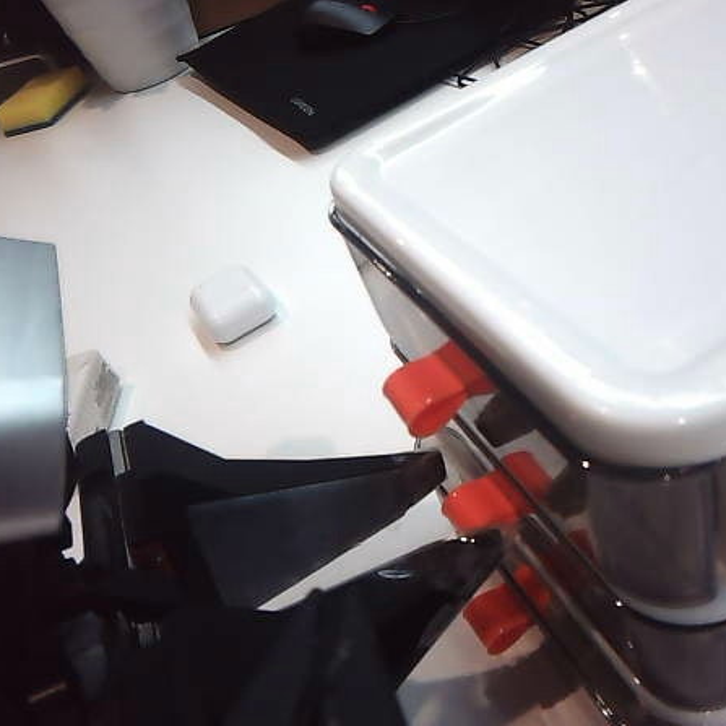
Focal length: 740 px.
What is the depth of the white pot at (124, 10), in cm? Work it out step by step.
Physical size ≈ 13.1 cm
Edges: (75, 42), (184, 0)
Size in the image = √((184 − 75)² + (42 − 0)²) = 117 px
Depth = focal length × physical size / size in the image = 740 × 13.1 / 117 = 82.9 cm
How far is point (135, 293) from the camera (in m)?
0.510
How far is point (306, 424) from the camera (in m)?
0.362
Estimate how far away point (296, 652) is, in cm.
8.5
